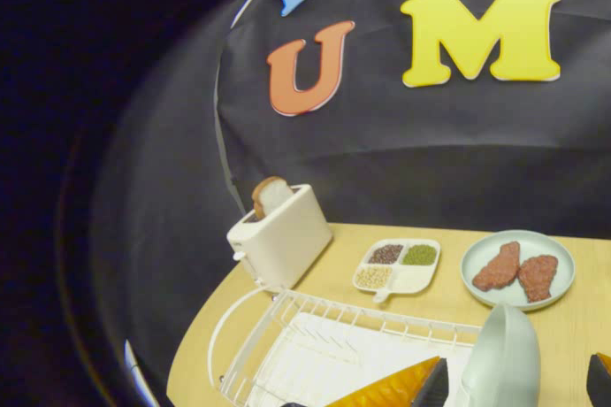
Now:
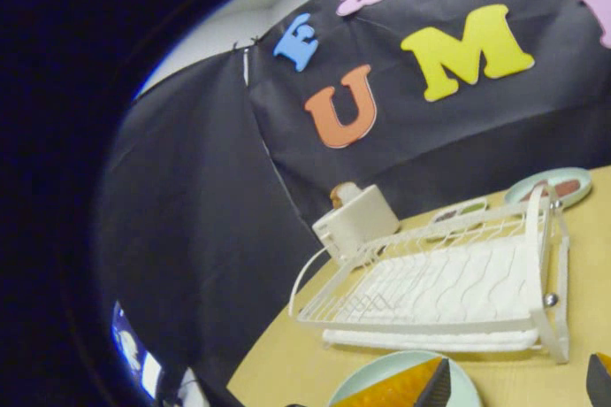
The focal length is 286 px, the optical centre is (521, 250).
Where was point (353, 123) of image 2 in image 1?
[309, 89]
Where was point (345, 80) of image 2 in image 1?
[320, 35]
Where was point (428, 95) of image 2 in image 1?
[408, 78]
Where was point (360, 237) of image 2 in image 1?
[280, 268]
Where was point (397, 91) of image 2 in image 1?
[373, 63]
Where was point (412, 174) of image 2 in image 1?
[359, 171]
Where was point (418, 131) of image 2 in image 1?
[382, 121]
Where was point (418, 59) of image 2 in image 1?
[414, 29]
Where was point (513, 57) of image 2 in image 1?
[535, 61]
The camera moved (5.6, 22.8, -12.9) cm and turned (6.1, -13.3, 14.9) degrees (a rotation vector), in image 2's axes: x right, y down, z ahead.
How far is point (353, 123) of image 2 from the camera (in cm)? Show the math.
In image 1: (309, 89)
Lens distortion: too large to triangulate
Depth ≈ 77.7 cm
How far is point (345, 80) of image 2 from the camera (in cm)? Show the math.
In image 1: (320, 35)
Lens distortion: too large to triangulate
Depth ≈ 67.4 cm
